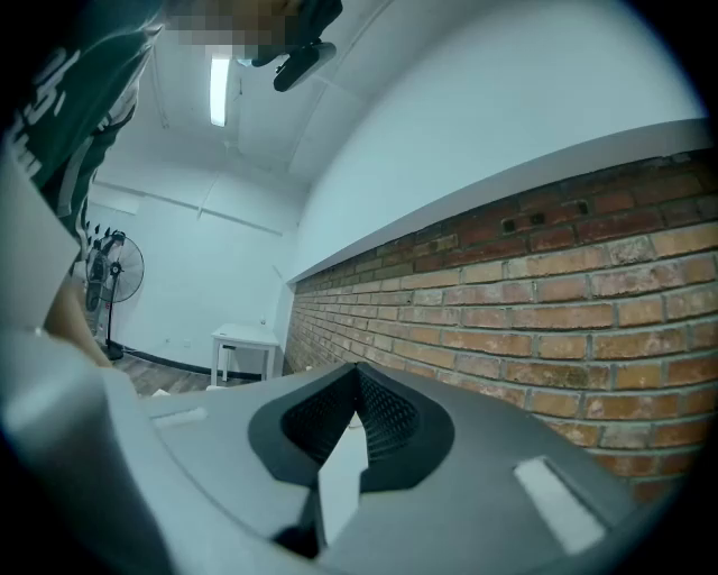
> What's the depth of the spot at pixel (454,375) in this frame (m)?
It's 0.38 meters away.
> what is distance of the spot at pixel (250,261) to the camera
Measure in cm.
About 207 centimeters.
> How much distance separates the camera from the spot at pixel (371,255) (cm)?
Around 85 centimeters.
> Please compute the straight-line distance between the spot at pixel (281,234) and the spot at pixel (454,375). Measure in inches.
It's about 101 inches.
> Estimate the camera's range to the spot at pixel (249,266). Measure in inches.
Depth: 81 inches.
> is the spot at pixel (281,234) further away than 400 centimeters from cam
no
